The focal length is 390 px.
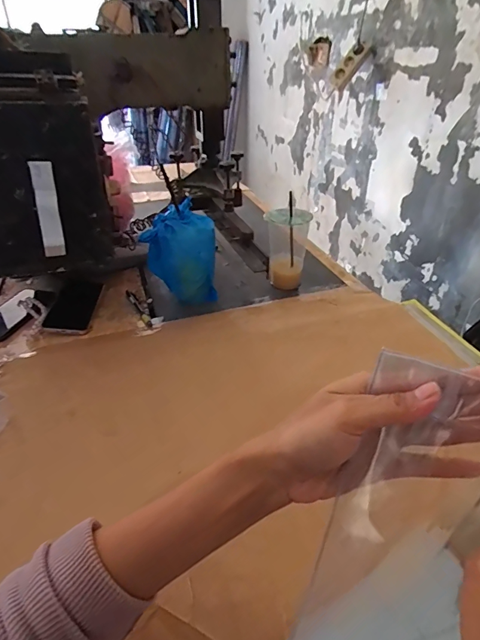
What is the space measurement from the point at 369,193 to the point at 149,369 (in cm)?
117.8

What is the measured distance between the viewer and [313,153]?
1.81 meters

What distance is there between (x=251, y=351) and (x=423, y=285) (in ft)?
2.82

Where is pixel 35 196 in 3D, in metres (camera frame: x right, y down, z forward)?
(-0.287, -0.174, 0.546)

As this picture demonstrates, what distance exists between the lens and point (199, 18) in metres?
0.72

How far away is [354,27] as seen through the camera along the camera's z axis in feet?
4.27

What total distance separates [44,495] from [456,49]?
130.2 cm

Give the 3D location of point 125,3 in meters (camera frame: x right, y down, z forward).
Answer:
(-0.649, -1.795, 2.167)

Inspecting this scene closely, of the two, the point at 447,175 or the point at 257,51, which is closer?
the point at 447,175

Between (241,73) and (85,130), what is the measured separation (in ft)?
7.29

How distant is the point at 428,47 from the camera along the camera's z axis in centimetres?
105.7

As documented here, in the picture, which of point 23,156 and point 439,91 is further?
point 439,91

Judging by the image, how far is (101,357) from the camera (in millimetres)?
625

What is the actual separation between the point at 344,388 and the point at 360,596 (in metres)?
1.07

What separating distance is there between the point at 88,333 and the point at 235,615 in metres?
0.48

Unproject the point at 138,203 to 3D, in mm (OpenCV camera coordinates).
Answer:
(-330, -382, 1263)

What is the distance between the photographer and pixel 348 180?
1.54 meters

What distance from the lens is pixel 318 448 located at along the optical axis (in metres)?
0.22

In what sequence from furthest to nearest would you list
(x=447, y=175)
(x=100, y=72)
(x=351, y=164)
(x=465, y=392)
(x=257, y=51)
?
(x=257, y=51) > (x=351, y=164) > (x=447, y=175) > (x=100, y=72) > (x=465, y=392)

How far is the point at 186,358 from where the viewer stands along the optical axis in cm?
62.9

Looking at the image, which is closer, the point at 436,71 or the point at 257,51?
the point at 436,71

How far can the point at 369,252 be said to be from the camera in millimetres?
1503

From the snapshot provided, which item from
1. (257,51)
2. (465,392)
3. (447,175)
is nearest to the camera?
(465,392)
